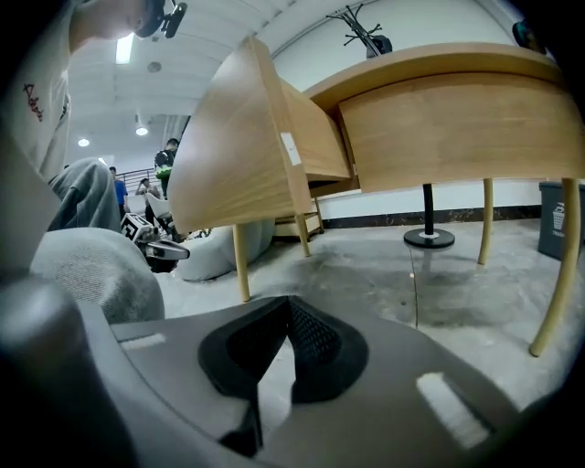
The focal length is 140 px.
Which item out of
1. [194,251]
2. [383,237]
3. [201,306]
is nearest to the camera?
[201,306]

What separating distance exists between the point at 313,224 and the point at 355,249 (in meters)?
0.46

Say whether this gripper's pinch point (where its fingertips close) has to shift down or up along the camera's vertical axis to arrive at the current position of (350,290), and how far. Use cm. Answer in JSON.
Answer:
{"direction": "down", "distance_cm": 15.9}

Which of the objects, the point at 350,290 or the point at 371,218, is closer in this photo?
the point at 350,290

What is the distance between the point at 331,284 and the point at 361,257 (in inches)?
9.38

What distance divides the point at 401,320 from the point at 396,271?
232 millimetres

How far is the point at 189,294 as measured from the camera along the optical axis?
1.914ft

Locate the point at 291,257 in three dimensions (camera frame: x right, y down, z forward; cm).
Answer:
(2.1, 18.0, 80.9)

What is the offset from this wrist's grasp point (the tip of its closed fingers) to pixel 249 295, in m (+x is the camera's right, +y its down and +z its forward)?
(-0.144, 0.225, 0.409)

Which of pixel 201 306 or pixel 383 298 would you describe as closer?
pixel 383 298

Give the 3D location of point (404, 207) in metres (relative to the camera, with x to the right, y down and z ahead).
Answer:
(0.870, -0.147, 0.851)

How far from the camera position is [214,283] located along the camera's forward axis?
65.9 cm

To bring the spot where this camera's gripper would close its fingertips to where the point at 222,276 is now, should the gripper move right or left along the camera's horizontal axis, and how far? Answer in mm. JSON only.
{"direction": "left", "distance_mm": 363}

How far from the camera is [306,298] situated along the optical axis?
1.437 ft

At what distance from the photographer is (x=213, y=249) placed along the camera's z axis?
0.64 meters

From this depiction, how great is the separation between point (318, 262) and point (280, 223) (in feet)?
1.83

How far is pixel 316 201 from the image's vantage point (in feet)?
4.18

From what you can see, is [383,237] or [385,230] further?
[385,230]

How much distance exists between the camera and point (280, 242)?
44.74 inches

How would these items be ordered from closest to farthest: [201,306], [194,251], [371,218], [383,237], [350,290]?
[350,290]
[201,306]
[194,251]
[383,237]
[371,218]

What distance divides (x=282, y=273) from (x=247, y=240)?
25.8 centimetres

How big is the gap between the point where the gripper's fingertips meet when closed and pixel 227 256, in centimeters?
66.6

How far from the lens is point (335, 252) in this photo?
73.2 cm

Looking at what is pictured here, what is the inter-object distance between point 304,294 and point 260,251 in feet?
1.52

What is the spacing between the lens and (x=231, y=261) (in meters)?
0.72

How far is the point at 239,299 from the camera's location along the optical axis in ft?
1.66

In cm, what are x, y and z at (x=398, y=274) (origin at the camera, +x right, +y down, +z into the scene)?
(39.7, 17.1, 40.3)
